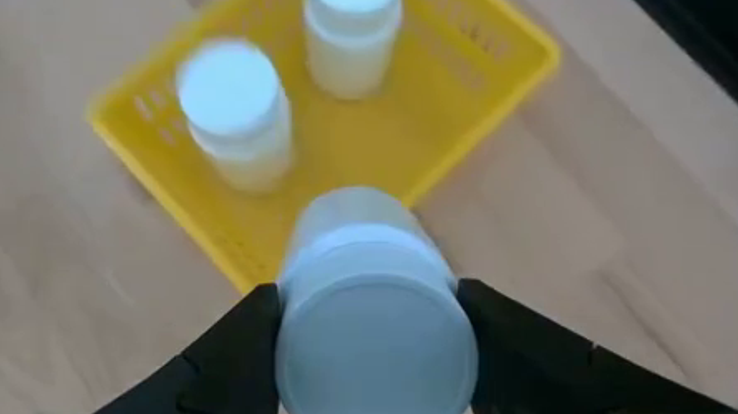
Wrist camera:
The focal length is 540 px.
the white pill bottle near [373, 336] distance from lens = 9.1 centimetres.
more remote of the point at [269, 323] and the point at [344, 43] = The point at [344, 43].
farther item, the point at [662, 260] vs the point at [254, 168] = The point at [662, 260].
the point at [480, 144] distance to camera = 27.1 centimetres.
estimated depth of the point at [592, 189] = 26.9 centimetres.
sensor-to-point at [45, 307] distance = 23.9 centimetres.
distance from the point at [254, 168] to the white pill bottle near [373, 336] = 14.5 centimetres.
